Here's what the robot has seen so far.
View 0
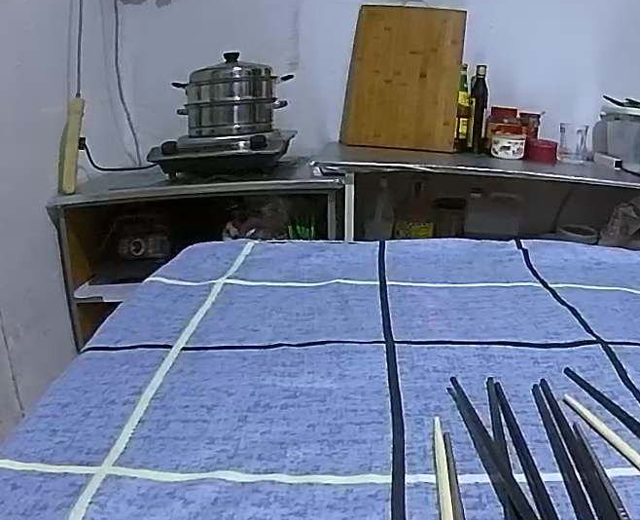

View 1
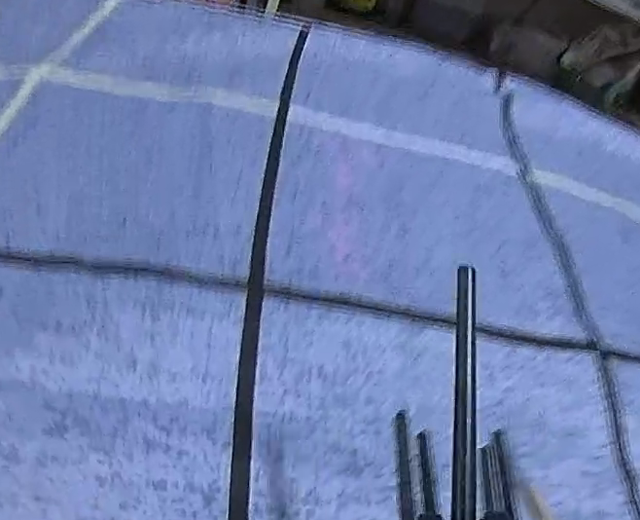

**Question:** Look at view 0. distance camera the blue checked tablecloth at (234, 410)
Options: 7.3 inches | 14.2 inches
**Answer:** 14.2 inches

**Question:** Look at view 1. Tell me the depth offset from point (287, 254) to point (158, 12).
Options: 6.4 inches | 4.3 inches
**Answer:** 6.4 inches

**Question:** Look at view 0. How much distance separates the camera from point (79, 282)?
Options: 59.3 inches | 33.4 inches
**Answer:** 59.3 inches

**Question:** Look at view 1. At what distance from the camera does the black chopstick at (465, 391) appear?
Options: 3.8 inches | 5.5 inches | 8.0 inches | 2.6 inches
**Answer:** 5.5 inches

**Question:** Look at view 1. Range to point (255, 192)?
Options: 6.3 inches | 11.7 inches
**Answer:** 11.7 inches

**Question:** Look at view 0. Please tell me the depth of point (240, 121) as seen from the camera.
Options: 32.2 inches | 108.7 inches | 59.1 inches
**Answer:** 59.1 inches

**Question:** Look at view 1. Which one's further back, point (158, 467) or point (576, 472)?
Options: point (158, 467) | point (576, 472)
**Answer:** point (576, 472)

